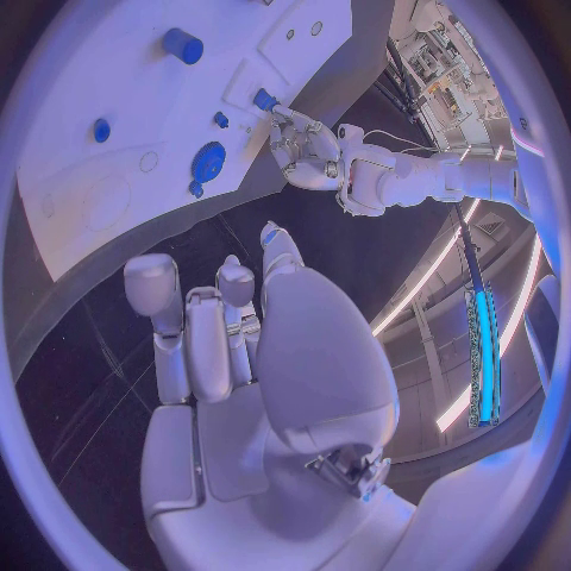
Which is farther out, point (362,237) or point (162,237)?
(1) point (362,237)
(2) point (162,237)
Answer: (1) point (362,237)
Can you tell how far point (402,334) is from the camera?
(1) 88 cm
(2) 56 cm
(3) 217 cm
(4) 138 cm
Answer: (3) 217 cm
Find the distance between point (358,231) and the camera.
(1) 174 cm
(2) 100 cm
Answer: (2) 100 cm
Of point (223,244) and point (331,112), which one is farther from the camera?
(1) point (331,112)
(2) point (223,244)
Answer: (2) point (223,244)
Report the depth value at point (384,297).
(1) 114 cm
(2) 13 cm
(3) 26 cm
(4) 55 cm
Answer: (1) 114 cm
What's the straight distance from point (162,237) over to point (223,244)?
(1) 61 cm
(2) 32 cm
Answer: (1) 61 cm
